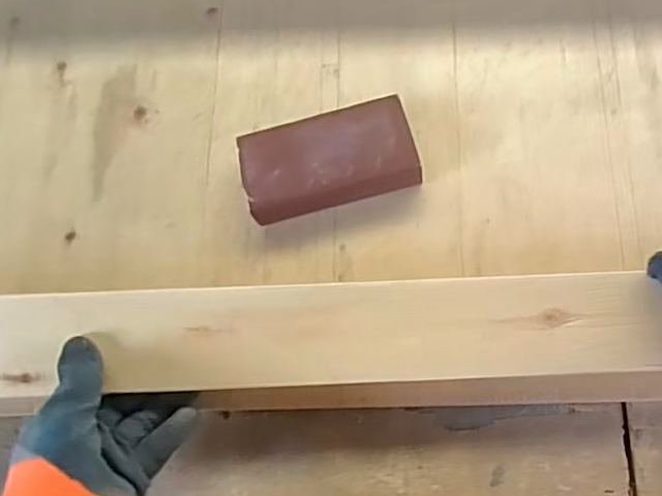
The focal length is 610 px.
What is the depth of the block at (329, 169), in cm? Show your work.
Edge pixels: (241, 183), (413, 136)
True size ≈ 14.2 cm
Size in the image = √((413 − 241)² + (183 − 136)²) = 178 px
Depth = focal length × true size ÷ size in the image = 610 × 14.2 ÷ 178 = 48.7 cm
